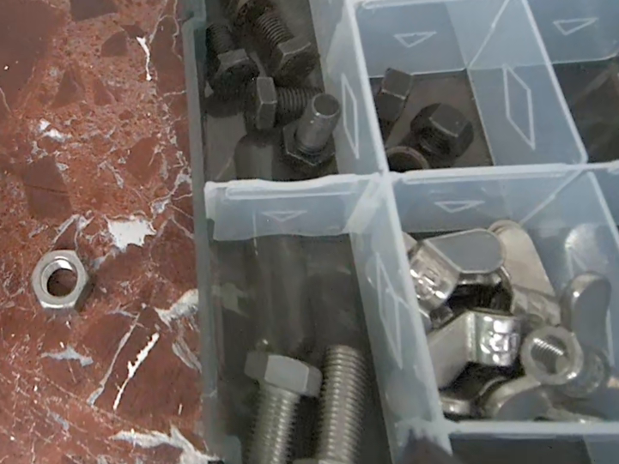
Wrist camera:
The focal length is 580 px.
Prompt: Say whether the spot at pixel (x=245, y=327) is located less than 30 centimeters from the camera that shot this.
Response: yep

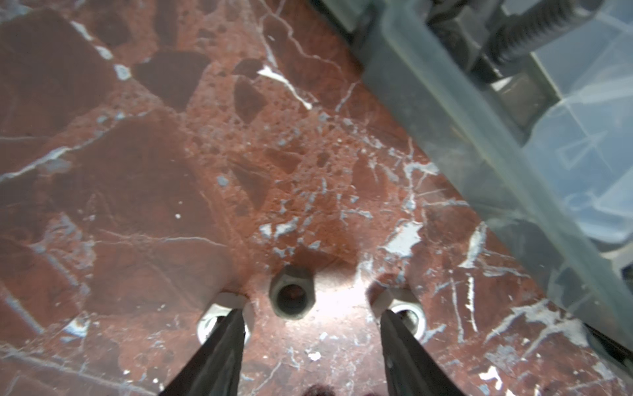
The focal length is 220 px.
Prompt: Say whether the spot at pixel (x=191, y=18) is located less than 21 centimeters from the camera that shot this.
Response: yep

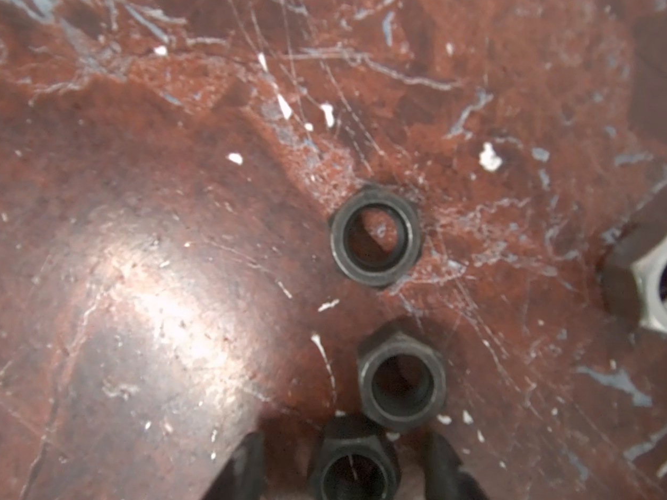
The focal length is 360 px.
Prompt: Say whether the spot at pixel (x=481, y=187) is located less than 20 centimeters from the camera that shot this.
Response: yep

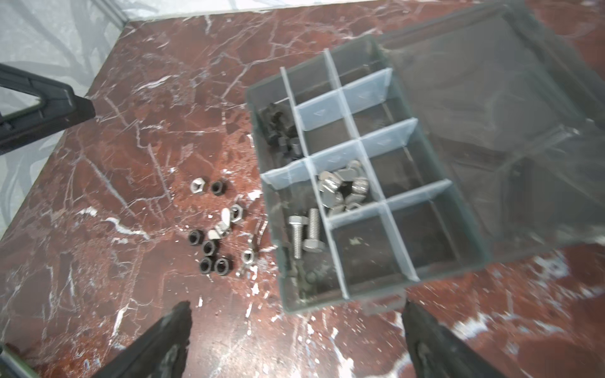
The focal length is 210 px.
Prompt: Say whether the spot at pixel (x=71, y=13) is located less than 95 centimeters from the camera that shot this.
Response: yep

